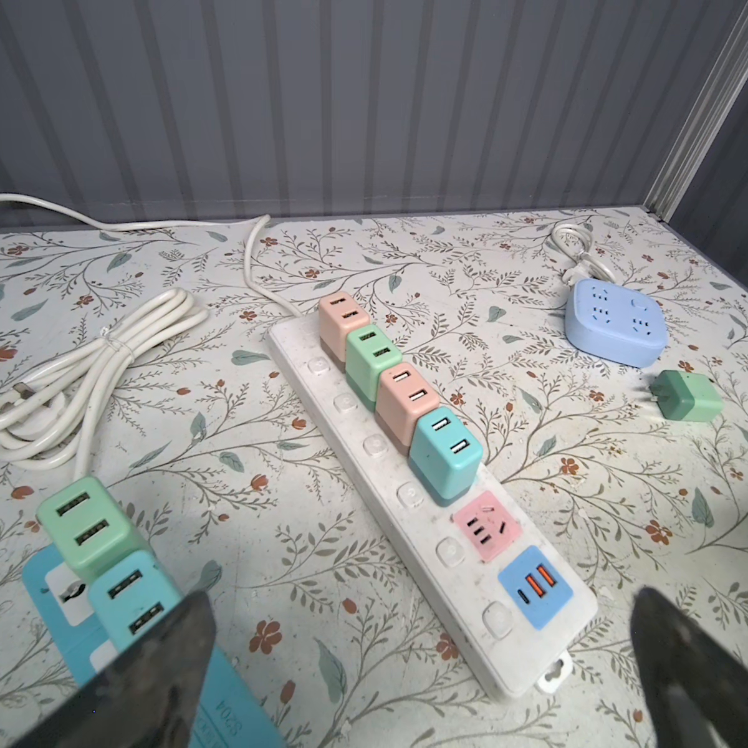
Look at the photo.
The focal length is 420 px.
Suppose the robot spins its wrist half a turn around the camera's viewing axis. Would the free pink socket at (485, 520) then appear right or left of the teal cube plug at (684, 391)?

right

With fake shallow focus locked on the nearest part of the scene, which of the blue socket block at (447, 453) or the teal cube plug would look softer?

the teal cube plug

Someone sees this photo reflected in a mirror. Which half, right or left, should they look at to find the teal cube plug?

left

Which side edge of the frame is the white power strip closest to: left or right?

right

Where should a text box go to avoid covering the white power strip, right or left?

left

